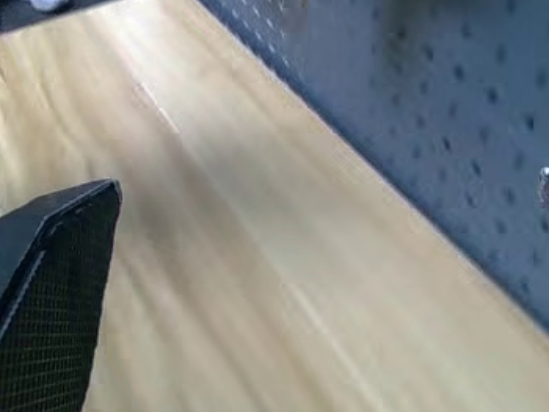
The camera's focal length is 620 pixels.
**Estimate the true distance between point (x=145, y=154) and point (x=452, y=19).**
I'd say 0.255 m.

**Determine whether point (x=145, y=154) is located at a distance greater than 0.21 m from the camera.**
Yes

**What distance separates point (x=452, y=19) from the camera?**
The depth is 0.294 m.

